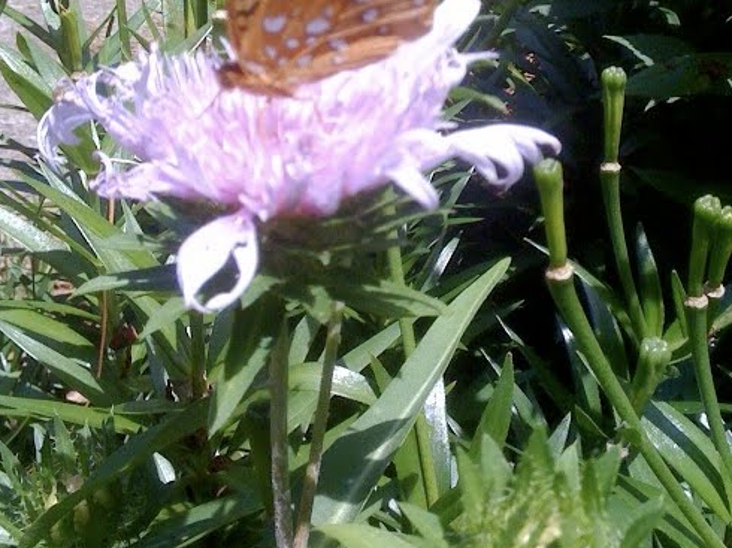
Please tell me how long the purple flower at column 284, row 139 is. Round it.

about 3in

